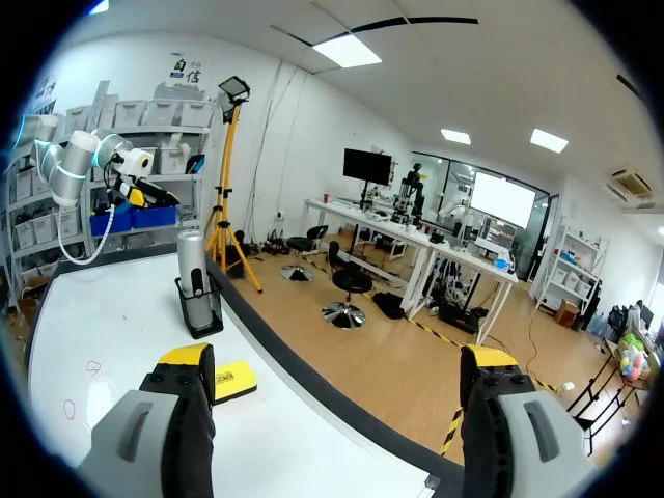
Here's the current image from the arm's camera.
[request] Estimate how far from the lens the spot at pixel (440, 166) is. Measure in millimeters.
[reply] Approximately 4904mm.
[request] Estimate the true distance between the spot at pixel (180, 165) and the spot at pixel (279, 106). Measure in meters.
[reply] Approximately 1.599m.
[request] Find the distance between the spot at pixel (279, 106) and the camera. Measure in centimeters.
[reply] Approximately 231.7cm.
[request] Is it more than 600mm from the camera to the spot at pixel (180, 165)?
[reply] Yes.
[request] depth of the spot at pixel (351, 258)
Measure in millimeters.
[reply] Approximately 2719mm.
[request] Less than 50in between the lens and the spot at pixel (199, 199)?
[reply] No.
